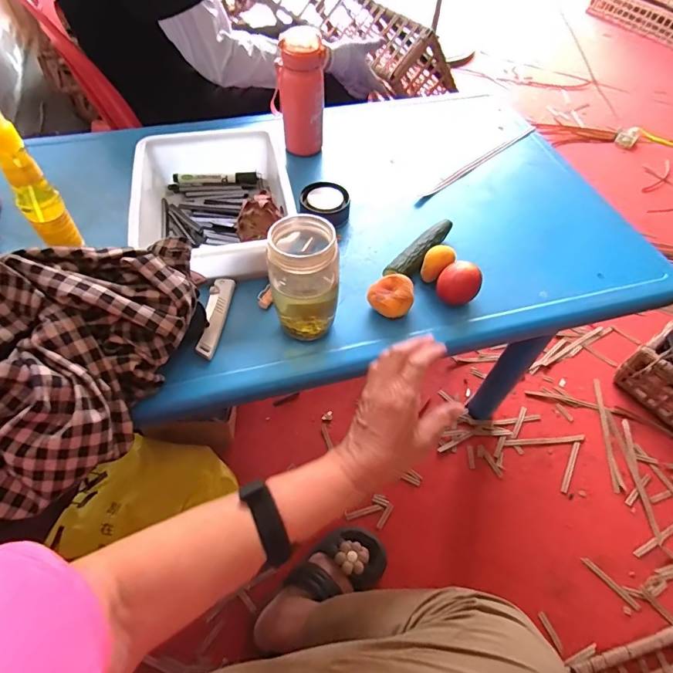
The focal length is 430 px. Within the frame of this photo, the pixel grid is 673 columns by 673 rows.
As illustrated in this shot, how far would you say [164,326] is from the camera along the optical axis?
410 millimetres

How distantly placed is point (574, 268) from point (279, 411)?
2.182ft

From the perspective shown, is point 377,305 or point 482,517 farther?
point 482,517

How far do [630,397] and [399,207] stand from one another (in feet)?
2.617

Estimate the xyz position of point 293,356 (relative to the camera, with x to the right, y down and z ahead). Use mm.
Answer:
(-52, 24, 518)

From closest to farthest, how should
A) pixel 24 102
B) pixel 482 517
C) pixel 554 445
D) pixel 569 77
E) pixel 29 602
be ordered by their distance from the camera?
1. pixel 29 602
2. pixel 482 517
3. pixel 554 445
4. pixel 24 102
5. pixel 569 77

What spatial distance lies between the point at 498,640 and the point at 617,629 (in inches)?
22.33

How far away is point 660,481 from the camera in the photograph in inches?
37.43

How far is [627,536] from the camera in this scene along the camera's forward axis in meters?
0.886

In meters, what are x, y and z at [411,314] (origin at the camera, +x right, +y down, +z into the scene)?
(0.098, -0.029, 0.562)

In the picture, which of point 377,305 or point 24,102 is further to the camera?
point 24,102

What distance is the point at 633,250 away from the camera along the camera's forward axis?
639 mm

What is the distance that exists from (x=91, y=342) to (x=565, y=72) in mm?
2398

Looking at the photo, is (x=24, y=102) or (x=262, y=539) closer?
(x=262, y=539)

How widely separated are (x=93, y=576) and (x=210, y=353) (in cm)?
25.1

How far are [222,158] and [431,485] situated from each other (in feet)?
2.467

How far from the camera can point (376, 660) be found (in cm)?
41.1

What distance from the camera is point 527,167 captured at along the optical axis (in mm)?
749

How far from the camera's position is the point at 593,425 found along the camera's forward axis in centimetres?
101.2

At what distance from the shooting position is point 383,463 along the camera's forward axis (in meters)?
0.391

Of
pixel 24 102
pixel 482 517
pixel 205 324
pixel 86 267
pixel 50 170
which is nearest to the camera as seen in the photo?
pixel 86 267

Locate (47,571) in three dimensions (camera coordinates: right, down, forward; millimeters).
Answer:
(-166, 135, 247)

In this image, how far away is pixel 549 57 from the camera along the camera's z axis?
205.7 cm
